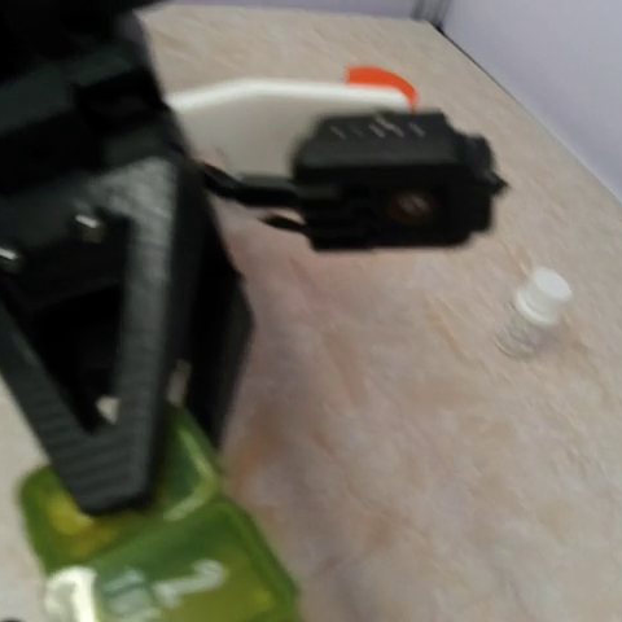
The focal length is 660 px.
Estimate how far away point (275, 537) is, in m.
0.314
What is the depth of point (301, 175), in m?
0.168
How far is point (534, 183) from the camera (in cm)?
63.4
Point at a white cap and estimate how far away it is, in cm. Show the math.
Location: (541, 298)
Opposite edges: (527, 319), (560, 275)
Size in the image = √((560 − 527)² + (319 − 275)²) = 55 px
True size ≈ 3.7 cm
Distance from the camera = focal length × true size ÷ size in the image = 660 × 3.7 ÷ 55 = 44.4 cm
